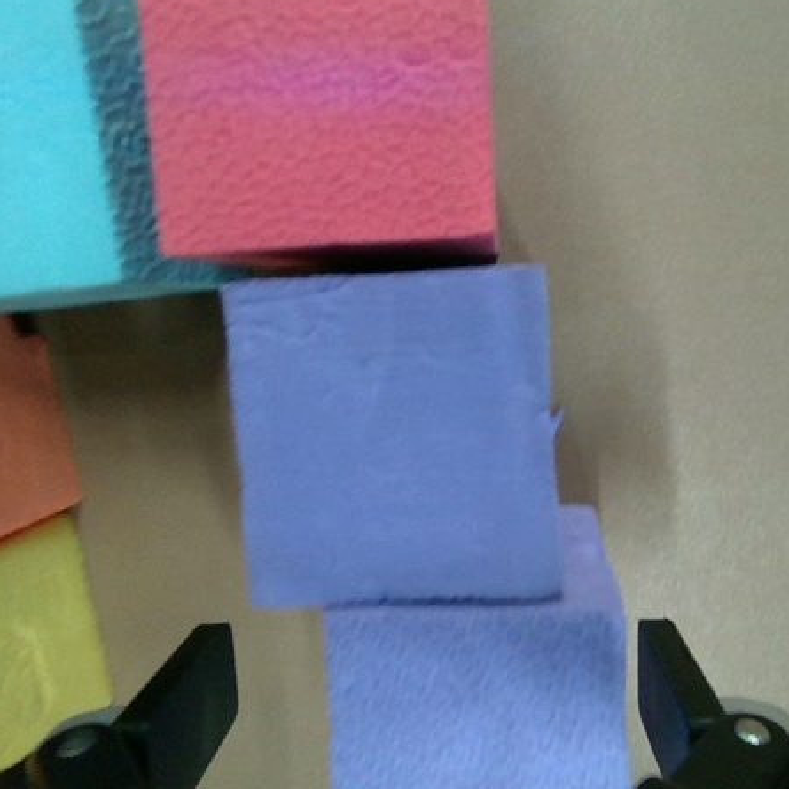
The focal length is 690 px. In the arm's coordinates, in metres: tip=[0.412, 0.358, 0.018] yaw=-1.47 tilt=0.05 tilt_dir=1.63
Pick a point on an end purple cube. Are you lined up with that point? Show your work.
End purple cube: pixel (481, 697)
Going straight down, the gripper lands at: (437, 630)
Gap right in the picture ≈ 0.013 m
Gap up in the picture ≈ 0.006 m (measured in the arm's xy plane; from this camera angle, the point appears below the landing spot)
Picture right, in the arm's axes = (cos(yaw), sin(yaw)) = (cos(-1.47), sin(-1.47)) = (0.101, -0.995)
Picture up, in the arm's axes = (-sin(yaw), cos(yaw)) = (0.995, 0.101)
Move = gap right · picture right + gap up · picture up = 0.013 · (0.101, -0.995) + 0.006 · (0.995, 0.101) = (0.007, -0.012) m
Target = tip + move = (0.412, 0.358) + (0.007, -0.012) = (0.419, 0.346) m
Distance to move = √(0.007² + (-0.012)²) = 0.014 m
Lined up (within 0.02 m)? 0.014 < 0.02, so yes
